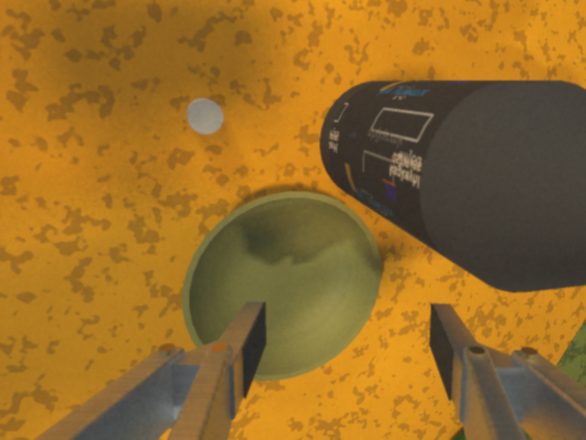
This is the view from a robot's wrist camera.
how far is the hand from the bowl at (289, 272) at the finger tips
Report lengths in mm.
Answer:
From the fingertips, the distance to the bowl at (289, 272) comes to 72 millimeters.
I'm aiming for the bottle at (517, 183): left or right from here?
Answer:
The lateral correction needed for the bottle at (517, 183) is to the right.
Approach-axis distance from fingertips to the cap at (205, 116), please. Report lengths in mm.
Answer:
The along-axis distance from the fingertips to the cap at (205, 116) works out to 28 millimeters.
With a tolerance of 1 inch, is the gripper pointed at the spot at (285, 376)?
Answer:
no
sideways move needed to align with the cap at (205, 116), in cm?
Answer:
The lateral offset of the cap at (205, 116) from the gripper fingertips is 6.1 centimeters to the left.
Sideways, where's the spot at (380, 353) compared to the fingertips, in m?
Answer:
The left/right gap between the gripper fingers and the spot at (380, 353) measures 0.020 meters to the right.
